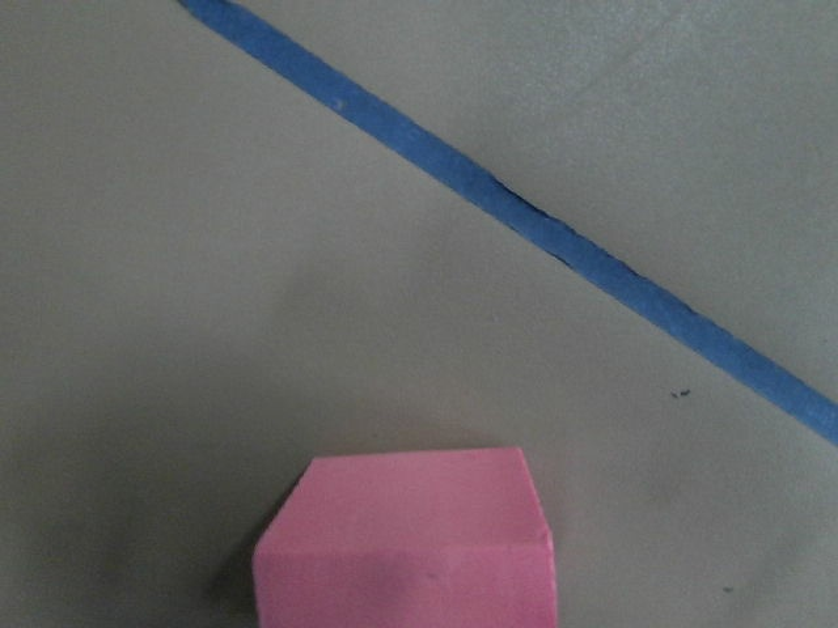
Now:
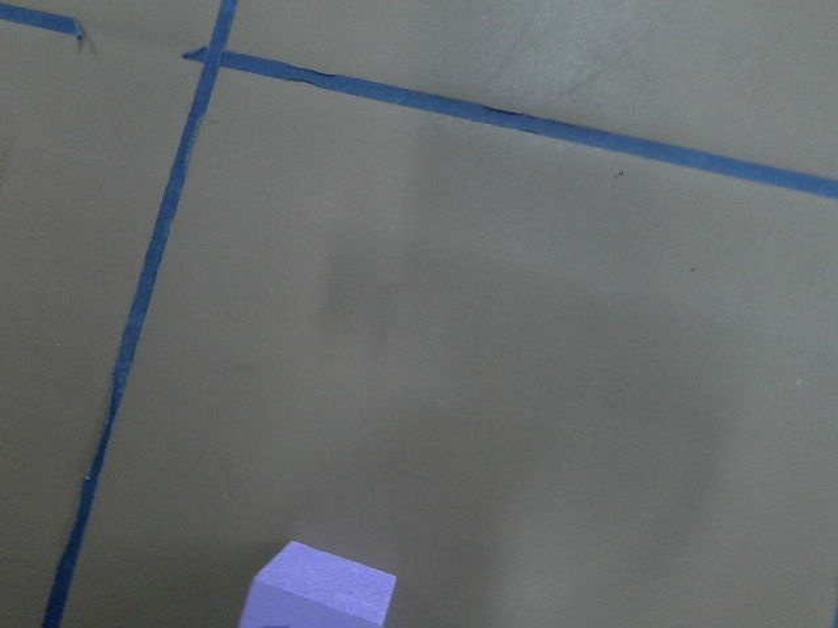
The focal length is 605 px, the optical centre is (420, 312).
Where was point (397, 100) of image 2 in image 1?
[337, 100]
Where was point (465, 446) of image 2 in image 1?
out of view
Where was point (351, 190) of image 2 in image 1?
[197, 244]
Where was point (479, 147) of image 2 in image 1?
[458, 250]
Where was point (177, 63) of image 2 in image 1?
out of view
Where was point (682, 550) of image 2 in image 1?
out of view
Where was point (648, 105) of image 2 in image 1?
[783, 286]
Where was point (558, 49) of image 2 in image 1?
[672, 116]
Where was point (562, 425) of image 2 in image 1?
out of view
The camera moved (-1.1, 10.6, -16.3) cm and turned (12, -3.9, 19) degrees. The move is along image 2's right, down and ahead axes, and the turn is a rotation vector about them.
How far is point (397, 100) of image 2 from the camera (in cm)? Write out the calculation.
Same point in image 1: (337, 100)
Lens distortion: small
Without the rotation = (337, 100) rotated by (-12, 3.9, -19) degrees = (340, 263)
Parallax in y = 263 − 100 = 163 px
Pixels from centre = 263 − 312 = -49 px
Depth = (focal length × move down − pixels from centre × move ahead) / parallax = (605 × 10.6 − (-49) × (-16.3)) / 163 = (6413 − 798.7) / 163 = 5614.3 / 163 = 34.4 cm
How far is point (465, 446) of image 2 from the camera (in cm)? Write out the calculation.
Same point in image 1: out of view, so can't triangulate
Depth by eye ≈ 32.5 cm
